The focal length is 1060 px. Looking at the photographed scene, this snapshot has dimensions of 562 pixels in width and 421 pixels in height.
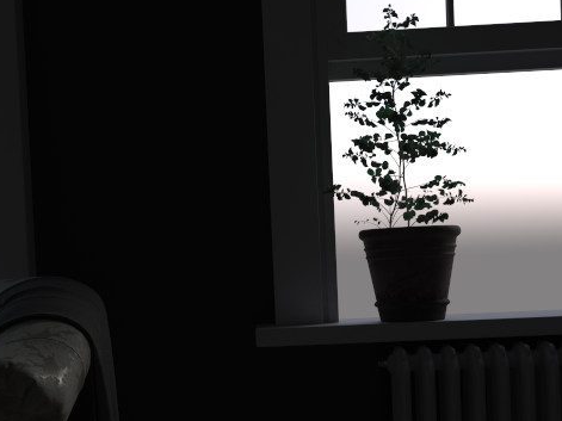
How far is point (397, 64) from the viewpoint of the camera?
3.80 m

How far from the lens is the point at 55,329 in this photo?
2719mm

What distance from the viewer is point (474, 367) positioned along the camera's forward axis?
375cm

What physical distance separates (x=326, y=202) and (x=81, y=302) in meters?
1.34

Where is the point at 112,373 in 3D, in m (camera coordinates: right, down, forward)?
(-0.51, 0.49, 3.13)

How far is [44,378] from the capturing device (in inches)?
96.5

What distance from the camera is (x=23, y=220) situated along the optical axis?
399cm

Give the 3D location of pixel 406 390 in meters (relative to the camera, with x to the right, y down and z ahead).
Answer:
(0.44, 0.64, 3.73)

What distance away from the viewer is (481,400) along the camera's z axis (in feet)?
12.2

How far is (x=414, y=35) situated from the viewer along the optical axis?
161 inches

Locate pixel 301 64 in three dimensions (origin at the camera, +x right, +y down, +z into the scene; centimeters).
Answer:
(7, -54, 404)

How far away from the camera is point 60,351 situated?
2.61 meters

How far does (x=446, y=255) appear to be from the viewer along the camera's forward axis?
3873 mm

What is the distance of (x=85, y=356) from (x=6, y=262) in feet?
4.58

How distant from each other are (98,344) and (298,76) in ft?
5.18
